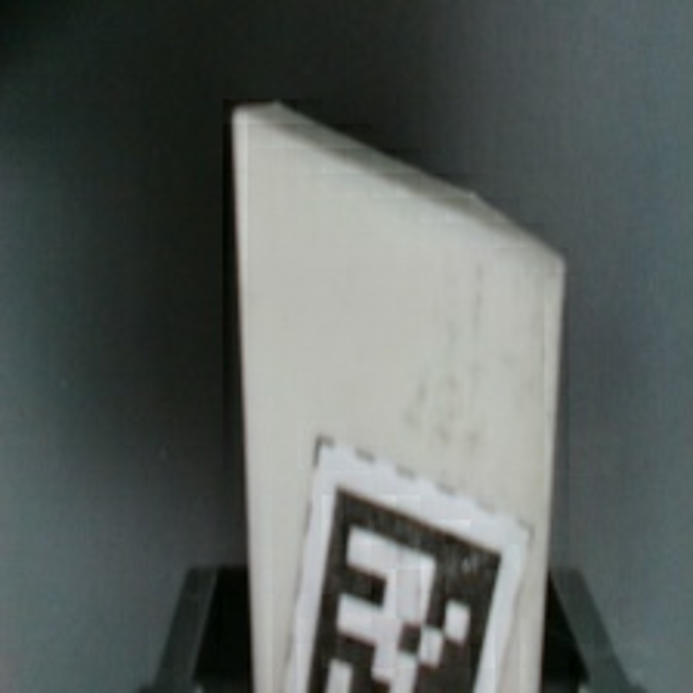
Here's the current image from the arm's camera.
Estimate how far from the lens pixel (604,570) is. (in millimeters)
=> 100 millimetres
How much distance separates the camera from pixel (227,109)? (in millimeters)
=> 82 millimetres
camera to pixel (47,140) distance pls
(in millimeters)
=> 82 millimetres
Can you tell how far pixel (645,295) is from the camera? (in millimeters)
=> 91 millimetres
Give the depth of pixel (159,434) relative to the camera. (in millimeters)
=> 91 millimetres
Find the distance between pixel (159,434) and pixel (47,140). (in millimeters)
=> 34 millimetres
